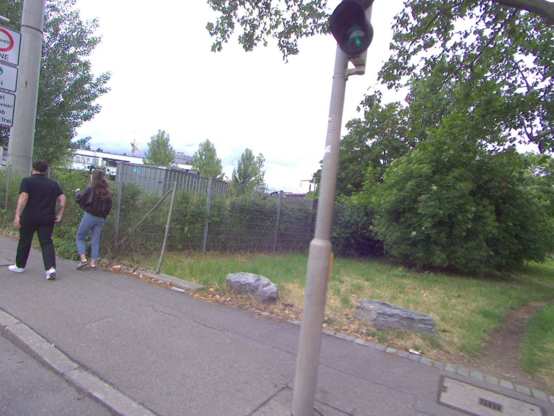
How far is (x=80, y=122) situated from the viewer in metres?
15.6

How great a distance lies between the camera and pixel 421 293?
733 cm

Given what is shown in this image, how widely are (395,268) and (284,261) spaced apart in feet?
14.6

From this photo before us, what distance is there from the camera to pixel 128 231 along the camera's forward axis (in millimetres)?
7628

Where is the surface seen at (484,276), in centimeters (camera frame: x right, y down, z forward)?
(747, 238, 1220)

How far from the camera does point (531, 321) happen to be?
5.96 m

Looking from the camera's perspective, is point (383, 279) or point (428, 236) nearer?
point (383, 279)

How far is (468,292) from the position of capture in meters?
8.02

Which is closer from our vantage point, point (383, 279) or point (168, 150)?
point (383, 279)

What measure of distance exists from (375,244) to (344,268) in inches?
224

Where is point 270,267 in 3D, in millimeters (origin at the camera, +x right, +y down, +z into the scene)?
(-162, 1335, 7943)

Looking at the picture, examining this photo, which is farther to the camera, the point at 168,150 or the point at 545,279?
the point at 168,150

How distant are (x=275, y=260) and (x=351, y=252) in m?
5.11

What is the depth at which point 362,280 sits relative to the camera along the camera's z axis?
8.17m

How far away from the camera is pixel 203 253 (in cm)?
866

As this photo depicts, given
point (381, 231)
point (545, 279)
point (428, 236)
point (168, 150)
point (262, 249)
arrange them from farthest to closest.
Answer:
1. point (168, 150)
2. point (545, 279)
3. point (381, 231)
4. point (428, 236)
5. point (262, 249)

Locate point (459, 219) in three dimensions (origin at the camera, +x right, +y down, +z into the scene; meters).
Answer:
(5.39, 0.34, 10.05)

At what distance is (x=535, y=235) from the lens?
1079cm

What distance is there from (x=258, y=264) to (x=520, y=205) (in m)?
9.13

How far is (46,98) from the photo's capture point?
539 inches

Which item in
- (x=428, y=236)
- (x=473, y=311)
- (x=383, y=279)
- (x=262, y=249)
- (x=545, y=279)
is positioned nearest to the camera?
(x=473, y=311)

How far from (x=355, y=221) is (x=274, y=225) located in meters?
3.66

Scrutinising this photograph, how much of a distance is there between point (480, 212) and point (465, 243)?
1.08 metres
